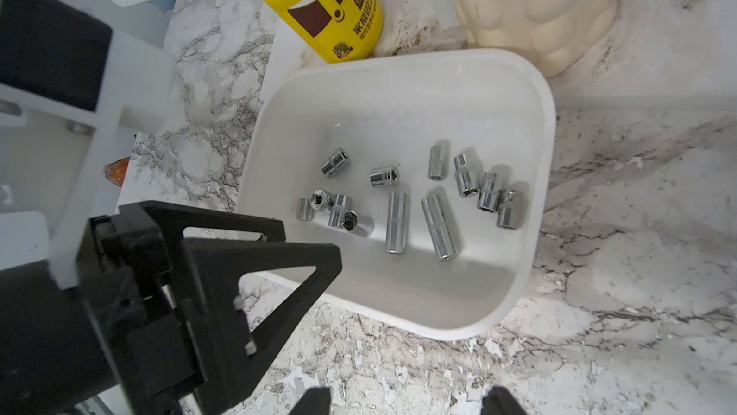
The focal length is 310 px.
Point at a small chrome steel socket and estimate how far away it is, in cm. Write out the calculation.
Pixel: (443, 243)
Edges: (427, 196), (449, 260)
Apparent size = sqrt((449 - 427)^2 + (260 - 196)^2) = 68 px
True size: about 5.1 cm
Distance from the camera = focal length * true size / apparent size = 310 * 5.1 / 68 = 23.2 cm
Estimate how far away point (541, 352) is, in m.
0.21
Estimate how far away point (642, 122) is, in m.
0.20
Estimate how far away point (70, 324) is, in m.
0.10
